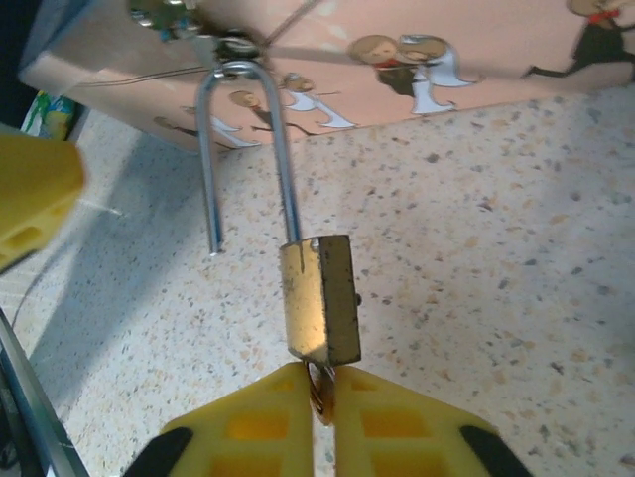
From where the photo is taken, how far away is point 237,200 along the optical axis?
18.4 centimetres

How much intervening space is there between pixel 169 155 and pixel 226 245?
10.1cm

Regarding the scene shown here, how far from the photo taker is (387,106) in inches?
4.89

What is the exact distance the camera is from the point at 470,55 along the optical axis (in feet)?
0.302

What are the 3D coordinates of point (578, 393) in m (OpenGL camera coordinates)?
(0.056, -0.033, -0.083)

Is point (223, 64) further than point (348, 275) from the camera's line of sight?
Yes

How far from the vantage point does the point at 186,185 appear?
221mm

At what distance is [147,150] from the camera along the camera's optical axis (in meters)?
0.272

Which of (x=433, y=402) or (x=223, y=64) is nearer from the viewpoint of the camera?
(x=433, y=402)

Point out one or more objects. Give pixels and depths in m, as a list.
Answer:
- key (319,393): 0.089 m

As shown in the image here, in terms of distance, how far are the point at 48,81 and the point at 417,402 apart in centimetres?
17.9

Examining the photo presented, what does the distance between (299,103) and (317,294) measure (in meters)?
0.078

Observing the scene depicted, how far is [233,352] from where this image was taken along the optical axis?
0.159 meters

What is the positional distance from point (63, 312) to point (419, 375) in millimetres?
297

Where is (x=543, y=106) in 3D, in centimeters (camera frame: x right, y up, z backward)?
(6.0, 3.6, -10.3)

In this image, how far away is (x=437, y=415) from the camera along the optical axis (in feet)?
0.219

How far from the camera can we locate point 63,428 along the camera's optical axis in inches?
9.75

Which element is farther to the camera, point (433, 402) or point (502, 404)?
point (502, 404)
